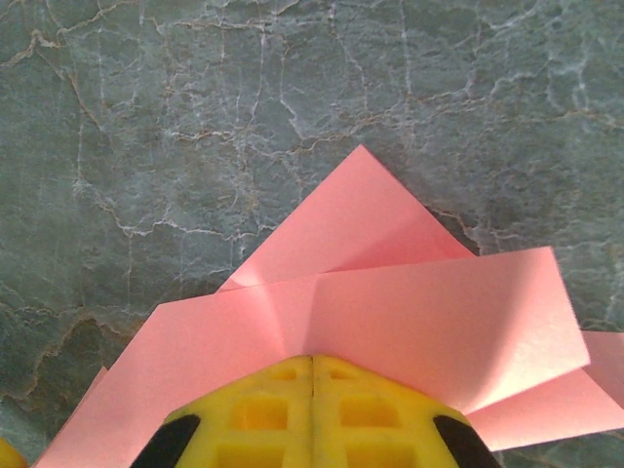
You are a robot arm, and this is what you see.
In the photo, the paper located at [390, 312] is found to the right of the gripper.
